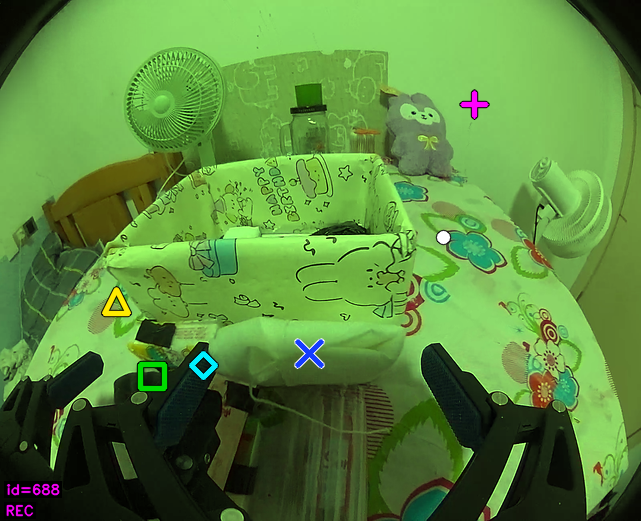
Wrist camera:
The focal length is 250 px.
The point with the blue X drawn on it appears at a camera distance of 10.1 cm.
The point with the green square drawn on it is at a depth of 12.5 cm.
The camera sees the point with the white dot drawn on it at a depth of 27.1 cm.
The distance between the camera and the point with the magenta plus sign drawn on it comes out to 42.8 cm.
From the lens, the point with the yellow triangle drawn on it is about 22.7 cm away.
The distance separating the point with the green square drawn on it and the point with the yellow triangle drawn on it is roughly 17.5 cm.
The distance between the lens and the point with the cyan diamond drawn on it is 9.4 cm.
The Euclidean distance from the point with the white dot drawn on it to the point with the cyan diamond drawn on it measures 28.1 cm.
